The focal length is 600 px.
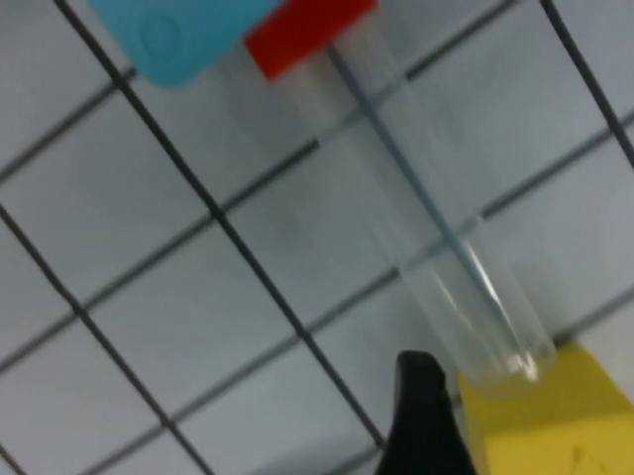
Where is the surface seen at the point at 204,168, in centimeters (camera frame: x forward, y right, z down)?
(17.5, -3.3, -2.2)

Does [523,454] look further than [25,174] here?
No

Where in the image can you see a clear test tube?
(437,246)

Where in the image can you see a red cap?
(308, 30)

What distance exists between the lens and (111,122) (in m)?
0.17

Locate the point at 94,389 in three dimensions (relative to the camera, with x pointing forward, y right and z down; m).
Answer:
(0.189, -0.070, 0.046)

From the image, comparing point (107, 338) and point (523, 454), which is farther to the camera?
point (107, 338)

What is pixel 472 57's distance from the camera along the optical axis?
0.16 m

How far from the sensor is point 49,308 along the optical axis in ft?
0.61

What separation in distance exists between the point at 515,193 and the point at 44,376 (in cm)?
15.3

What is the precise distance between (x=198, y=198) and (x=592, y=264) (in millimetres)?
115

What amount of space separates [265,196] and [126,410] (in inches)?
3.21

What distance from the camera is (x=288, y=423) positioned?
0.623 ft

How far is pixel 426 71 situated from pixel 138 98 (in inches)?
3.17

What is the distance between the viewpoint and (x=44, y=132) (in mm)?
173

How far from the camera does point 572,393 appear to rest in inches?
6.07

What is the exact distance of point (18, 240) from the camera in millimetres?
180

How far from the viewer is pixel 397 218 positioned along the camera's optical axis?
0.17 metres
